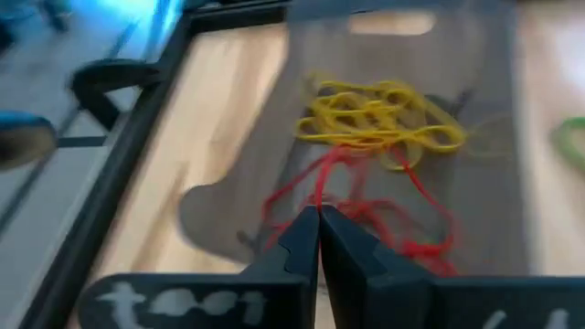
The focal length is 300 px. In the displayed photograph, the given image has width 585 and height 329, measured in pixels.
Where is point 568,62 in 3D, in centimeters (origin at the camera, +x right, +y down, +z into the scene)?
(22.4, -8.6, 24.0)

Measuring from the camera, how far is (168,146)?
0.881ft

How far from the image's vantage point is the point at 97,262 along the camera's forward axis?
0.216 m

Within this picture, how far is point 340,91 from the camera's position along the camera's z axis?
25.5 cm

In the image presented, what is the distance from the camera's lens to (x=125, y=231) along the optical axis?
0.227 m

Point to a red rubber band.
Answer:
(340, 174)

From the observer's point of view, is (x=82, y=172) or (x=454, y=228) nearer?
(x=454, y=228)

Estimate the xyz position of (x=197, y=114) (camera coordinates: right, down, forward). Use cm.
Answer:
(-9.3, -5.1, 28.5)

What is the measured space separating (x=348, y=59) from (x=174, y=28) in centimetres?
21.4

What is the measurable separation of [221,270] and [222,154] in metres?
0.097

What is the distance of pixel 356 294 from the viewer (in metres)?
0.067

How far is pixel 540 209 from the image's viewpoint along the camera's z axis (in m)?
0.182

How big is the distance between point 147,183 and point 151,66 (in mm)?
123

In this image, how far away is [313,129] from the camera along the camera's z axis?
0.245 meters

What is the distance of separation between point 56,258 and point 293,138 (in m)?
0.193

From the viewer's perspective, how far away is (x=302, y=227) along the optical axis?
8.5cm

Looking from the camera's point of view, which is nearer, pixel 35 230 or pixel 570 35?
pixel 570 35

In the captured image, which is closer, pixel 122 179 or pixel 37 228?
pixel 122 179
